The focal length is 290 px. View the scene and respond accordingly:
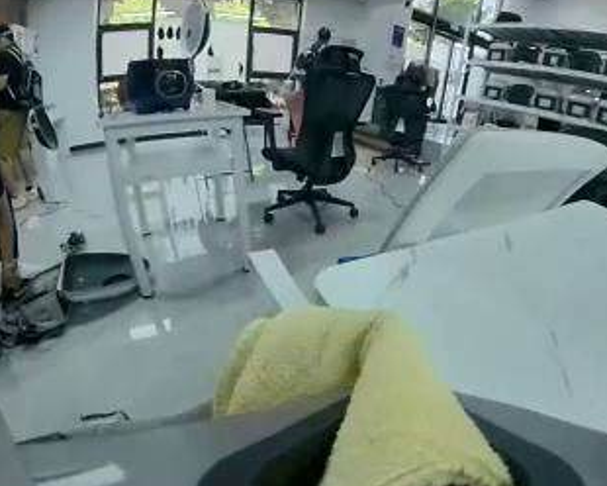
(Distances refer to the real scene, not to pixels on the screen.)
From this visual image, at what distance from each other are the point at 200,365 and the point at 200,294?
0.418 m

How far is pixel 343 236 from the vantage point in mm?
1929

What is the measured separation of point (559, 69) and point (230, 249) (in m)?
3.055

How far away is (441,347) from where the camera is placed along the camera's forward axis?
17.2cm

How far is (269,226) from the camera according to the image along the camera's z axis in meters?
2.045

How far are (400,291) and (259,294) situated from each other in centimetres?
126.1

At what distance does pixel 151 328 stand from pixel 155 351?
139mm

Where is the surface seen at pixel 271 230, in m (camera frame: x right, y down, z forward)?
(-0.211, -0.082, 1.987)

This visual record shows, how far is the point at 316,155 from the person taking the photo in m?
1.783

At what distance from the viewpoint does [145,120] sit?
3.605ft

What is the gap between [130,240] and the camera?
1288mm

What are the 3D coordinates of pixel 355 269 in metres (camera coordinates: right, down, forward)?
(0.044, 0.023, 0.253)

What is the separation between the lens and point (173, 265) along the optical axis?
5.449ft

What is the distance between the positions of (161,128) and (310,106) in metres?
0.812

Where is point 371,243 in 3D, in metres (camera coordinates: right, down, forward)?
(0.422, 0.005, 1.848)

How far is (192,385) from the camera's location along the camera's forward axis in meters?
1.015

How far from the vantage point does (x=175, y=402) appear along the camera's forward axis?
95.2 cm
